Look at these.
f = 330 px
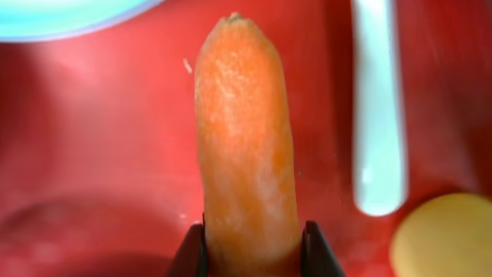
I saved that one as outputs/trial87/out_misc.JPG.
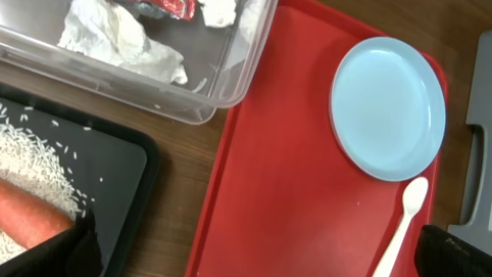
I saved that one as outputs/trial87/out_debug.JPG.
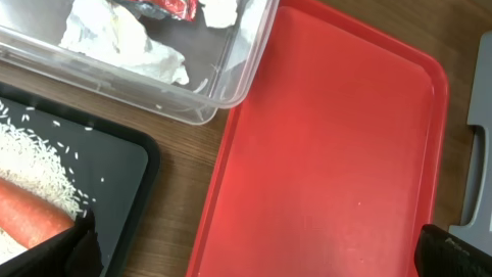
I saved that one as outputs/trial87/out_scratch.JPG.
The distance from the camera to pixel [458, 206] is 464 millimetres.
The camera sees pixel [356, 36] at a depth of 425 millimetres.
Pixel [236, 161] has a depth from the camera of 364 millimetres.
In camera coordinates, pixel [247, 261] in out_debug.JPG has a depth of 360 millimetres.
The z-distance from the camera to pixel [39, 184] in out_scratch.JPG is 304 millimetres.
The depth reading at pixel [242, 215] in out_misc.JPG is 70 millimetres.
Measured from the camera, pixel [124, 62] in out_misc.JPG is 123 millimetres away.
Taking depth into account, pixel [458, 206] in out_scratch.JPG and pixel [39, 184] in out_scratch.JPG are 518 millimetres apart.
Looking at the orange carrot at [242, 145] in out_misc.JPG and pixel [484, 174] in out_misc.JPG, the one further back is pixel [484, 174] in out_misc.JPG.
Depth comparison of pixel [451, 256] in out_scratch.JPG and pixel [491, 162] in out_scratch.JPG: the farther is pixel [491, 162] in out_scratch.JPG.
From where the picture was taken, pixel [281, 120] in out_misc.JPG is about 71 millimetres away.
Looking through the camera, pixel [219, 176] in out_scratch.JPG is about 355 millimetres away.
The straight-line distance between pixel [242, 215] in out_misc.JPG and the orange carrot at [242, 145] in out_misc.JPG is 15 millimetres.
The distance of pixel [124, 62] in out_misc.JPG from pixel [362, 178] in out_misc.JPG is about 105 millimetres.
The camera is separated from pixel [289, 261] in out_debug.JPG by 375 millimetres.
